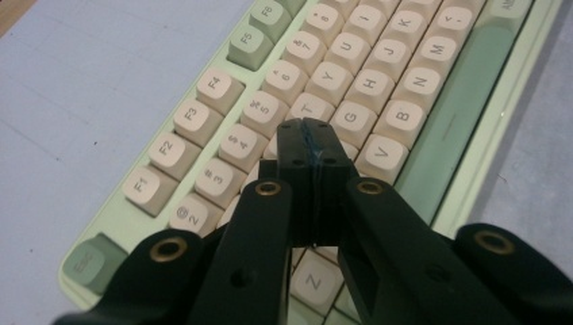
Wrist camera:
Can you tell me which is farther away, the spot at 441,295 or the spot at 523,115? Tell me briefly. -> The spot at 523,115, by depth.
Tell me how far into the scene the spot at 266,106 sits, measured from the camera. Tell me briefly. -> Estimated at 13.3 cm.
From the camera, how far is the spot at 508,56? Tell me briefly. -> I'd say 13.3 cm.
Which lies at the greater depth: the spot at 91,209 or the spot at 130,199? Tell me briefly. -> It's the spot at 91,209.
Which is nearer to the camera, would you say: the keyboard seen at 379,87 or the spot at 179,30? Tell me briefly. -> The keyboard seen at 379,87 is nearer.
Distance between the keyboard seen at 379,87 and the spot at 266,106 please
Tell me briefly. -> Just about 5.0 cm.
